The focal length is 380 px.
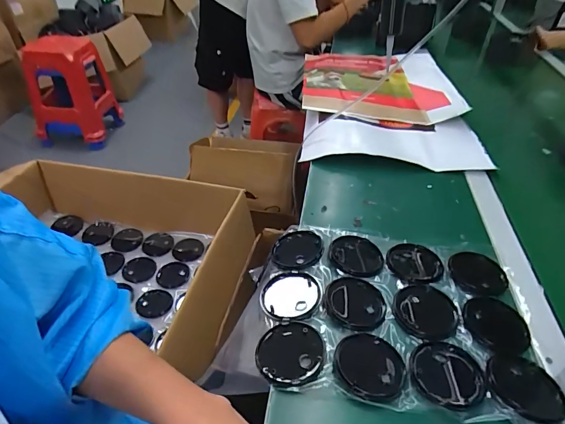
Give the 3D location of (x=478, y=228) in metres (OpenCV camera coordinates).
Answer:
(0.315, 0.027, 0.620)

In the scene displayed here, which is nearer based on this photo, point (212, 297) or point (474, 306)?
point (474, 306)

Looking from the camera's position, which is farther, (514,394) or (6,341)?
(514,394)

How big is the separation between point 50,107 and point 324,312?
2.213m

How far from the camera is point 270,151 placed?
122.7cm

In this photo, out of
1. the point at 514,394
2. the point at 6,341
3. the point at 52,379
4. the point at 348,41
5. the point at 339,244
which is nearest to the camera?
the point at 6,341

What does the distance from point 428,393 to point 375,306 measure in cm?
11.9

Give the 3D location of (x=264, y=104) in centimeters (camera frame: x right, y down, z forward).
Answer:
(-8.0, -47.9, 171.6)

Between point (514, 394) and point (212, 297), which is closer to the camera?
point (514, 394)

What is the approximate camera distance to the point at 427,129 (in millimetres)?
889

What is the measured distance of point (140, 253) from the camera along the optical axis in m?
0.967

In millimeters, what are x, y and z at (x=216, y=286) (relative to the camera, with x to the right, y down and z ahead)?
(-176, 197, 1022)

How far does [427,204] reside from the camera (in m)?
0.664

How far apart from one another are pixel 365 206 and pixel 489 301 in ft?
0.789

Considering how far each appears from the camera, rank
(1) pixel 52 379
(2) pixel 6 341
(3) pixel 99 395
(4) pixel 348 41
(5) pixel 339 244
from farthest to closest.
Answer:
(4) pixel 348 41 > (5) pixel 339 244 > (3) pixel 99 395 > (1) pixel 52 379 > (2) pixel 6 341

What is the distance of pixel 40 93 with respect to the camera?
209.2cm

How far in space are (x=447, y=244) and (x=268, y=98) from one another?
1288 mm

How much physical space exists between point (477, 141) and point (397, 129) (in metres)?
0.173

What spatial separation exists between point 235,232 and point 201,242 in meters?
0.096

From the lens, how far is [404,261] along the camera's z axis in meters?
0.570

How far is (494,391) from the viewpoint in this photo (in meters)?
0.406

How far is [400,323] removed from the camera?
1.561 ft

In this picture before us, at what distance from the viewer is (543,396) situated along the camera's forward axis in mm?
396
